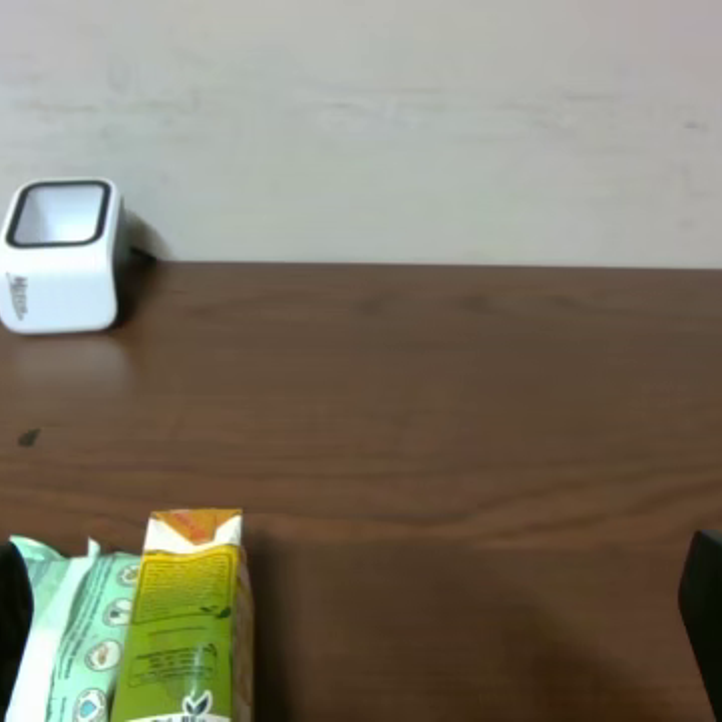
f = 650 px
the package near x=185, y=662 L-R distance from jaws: 4.9 cm to the left
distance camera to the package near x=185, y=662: 19.9 cm
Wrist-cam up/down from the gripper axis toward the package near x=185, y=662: down
